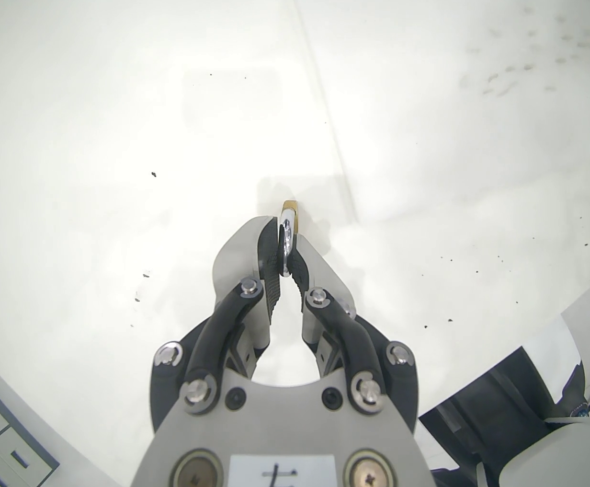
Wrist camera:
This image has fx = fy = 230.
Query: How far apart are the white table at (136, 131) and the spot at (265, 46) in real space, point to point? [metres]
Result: ~0.107 m
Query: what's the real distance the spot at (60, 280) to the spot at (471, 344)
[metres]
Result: ~0.357 m
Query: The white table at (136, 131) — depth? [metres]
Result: ~0.155 m
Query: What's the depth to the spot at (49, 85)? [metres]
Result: ~0.147 m
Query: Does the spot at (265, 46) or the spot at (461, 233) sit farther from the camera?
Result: the spot at (461, 233)
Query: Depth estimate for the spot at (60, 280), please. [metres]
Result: ~0.180 m
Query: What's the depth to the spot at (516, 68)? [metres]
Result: ~0.143 m
